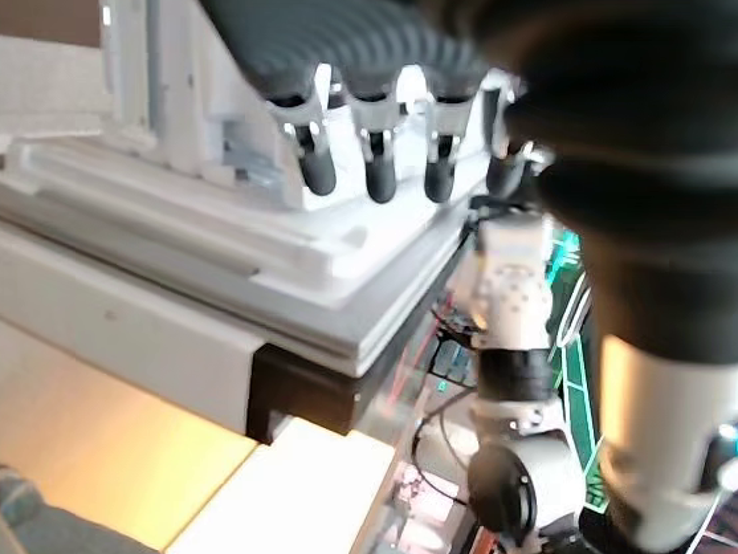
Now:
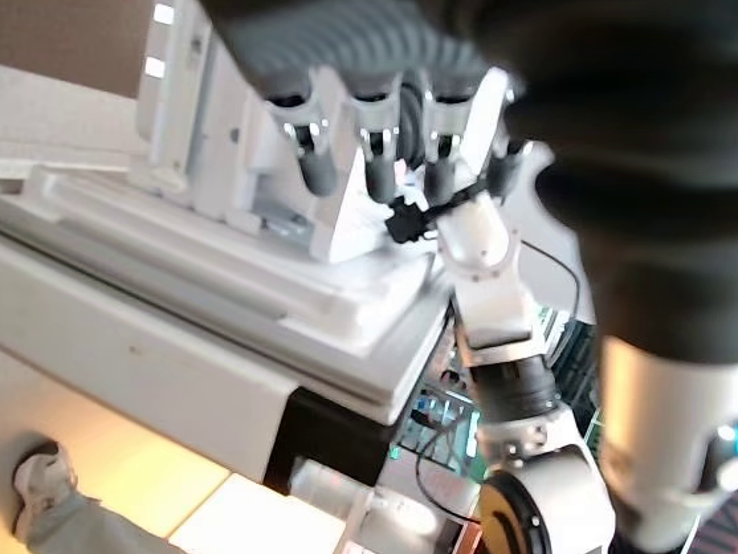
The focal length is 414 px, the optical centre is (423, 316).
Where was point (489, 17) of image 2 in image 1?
on the gripper
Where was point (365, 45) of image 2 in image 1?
on the gripper
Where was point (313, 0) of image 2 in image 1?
on the gripper
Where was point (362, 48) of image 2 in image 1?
on the gripper
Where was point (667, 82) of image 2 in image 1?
on the gripper
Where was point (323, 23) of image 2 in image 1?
on the gripper
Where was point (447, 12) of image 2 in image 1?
on the gripper
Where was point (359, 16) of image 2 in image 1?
on the gripper
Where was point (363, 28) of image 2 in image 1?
on the gripper
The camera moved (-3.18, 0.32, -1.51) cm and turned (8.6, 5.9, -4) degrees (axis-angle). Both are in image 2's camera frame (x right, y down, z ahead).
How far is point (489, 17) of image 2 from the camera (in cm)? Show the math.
Match in image 1: it moves with the camera, so can't triangulate
Depth: about 5.6 cm
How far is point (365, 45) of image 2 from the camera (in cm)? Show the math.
Match in image 1: it moves with the camera, so can't triangulate
Depth: about 7.6 cm
